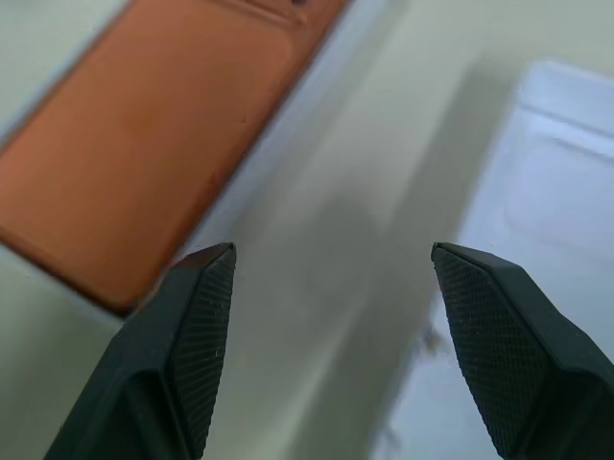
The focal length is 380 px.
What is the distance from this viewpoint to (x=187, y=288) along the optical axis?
0.231 feet

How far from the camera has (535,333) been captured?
2.46 inches

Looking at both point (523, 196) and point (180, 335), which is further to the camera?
point (523, 196)

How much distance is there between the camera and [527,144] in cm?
15.8

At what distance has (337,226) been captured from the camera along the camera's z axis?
149 mm

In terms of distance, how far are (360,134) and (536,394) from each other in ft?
0.405

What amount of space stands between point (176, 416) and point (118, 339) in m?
0.016

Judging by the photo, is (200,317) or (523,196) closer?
(200,317)

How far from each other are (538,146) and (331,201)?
9.1 centimetres

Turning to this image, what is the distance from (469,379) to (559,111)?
13.3 centimetres

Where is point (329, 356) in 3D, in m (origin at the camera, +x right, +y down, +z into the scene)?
(0.010, 0.044, 0.131)

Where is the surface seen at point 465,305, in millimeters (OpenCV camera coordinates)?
(37, 17, 85)

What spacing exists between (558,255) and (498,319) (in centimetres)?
9.3

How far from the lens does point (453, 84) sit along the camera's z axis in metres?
0.172

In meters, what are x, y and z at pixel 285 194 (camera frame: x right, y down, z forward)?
(-0.006, -0.014, 0.149)

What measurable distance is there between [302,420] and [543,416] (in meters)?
0.080

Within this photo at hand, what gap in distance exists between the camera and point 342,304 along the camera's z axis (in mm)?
138

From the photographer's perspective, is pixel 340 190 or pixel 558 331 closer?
pixel 558 331

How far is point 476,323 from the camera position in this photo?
8.0 centimetres

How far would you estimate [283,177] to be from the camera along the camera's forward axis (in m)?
0.151

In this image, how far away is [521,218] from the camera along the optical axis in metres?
0.147
